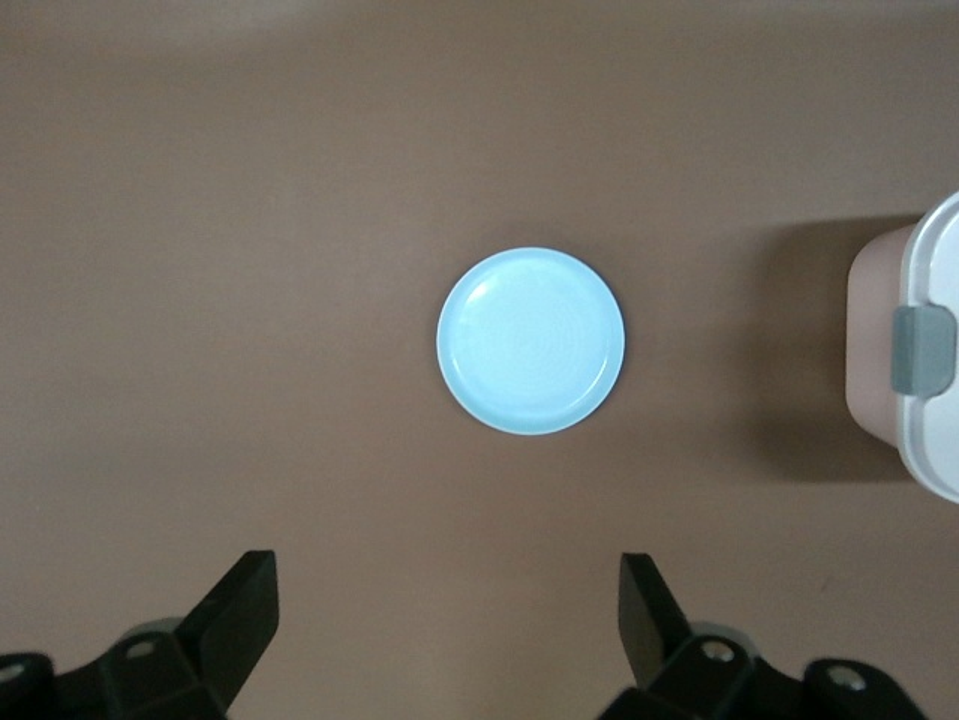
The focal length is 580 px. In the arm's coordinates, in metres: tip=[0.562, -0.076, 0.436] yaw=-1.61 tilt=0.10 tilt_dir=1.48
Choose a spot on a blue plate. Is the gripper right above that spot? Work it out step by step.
Blue plate: pixel (531, 338)
Spot straight below the gripper: (517, 391)
Offset right in the picture ≈ 0.016 m
Offset up in the picture ≈ 0.055 m
Picture right, in the arm's axes = (cos(yaw), sin(yaw)) = (cos(-1.61), sin(-1.61)) = (-0.039, -0.999)
Picture up, in the arm's axes = (-sin(yaw), cos(yaw)) = (0.999, -0.039)
Move = offset right × picture right + offset up × picture up = 0.016 × (-0.039, -0.999) + 0.055 × (0.999, -0.039) = (0.054, -0.018) m
Target = tip + move = (0.562, -0.076) + (0.054, -0.018) = (0.616, -0.094) m
Length of the move = √(0.054² + (-0.018)²) = 0.057 m
Lined up (within 0.02 m)? 0.057 ≥ 0.02, so no
